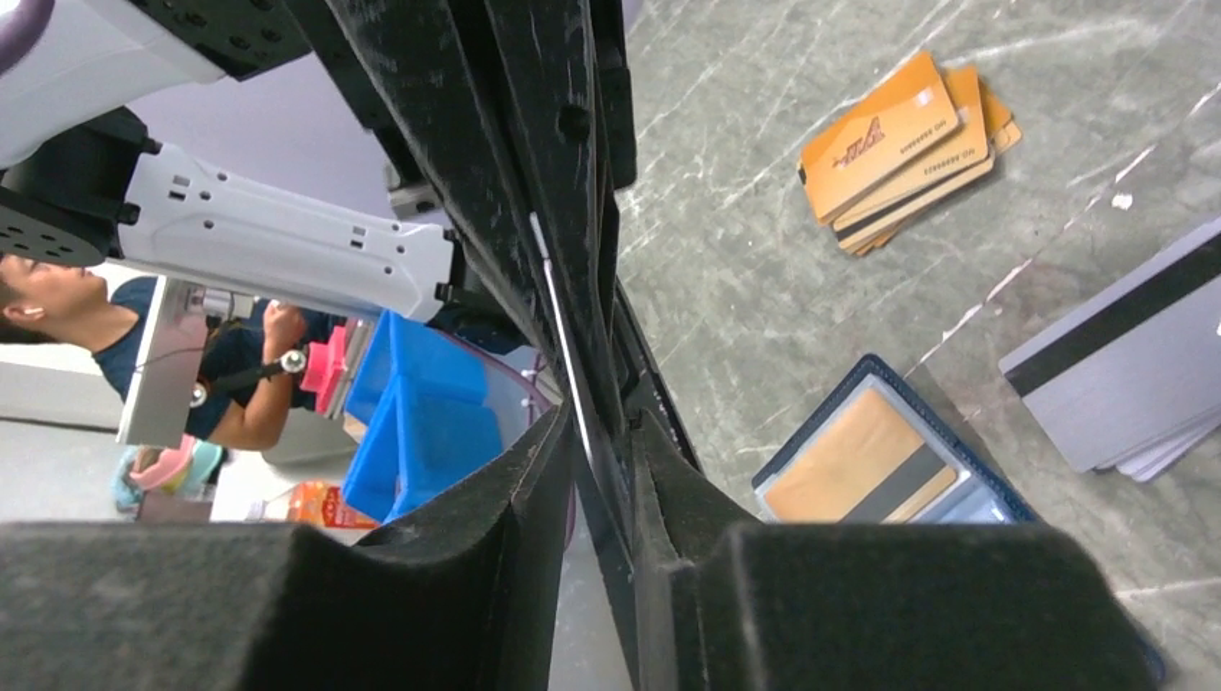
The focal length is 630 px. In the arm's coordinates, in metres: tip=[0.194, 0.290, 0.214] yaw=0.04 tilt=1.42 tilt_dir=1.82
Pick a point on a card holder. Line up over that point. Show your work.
Card holder: pixel (976, 497)
Where the gripper would land: (1000, 509)
Error right in the image ~ -0.008 m
Error up in the image ~ 0.006 m
Image right, in the arm's axes = (cos(yaw), sin(yaw)) = (cos(0.04), sin(0.04)) = (0.999, 0.040)
Image up, in the arm's axes = (-sin(yaw), cos(yaw)) = (-0.040, 0.999)
Move = error right * image right + error up * image up = -0.008 * (0.999, 0.040) + 0.006 * (-0.040, 0.999) = (-0.008, 0.006) m
Goal = tip + move = (0.194, 0.290) + (-0.008, 0.006) = (0.186, 0.296) m
Distance to move = sqrt((-0.008)**2 + 0.006**2) = 0.010 m
Lined up before the move (within 0.02 m)? 0.010 < 0.02, so yes
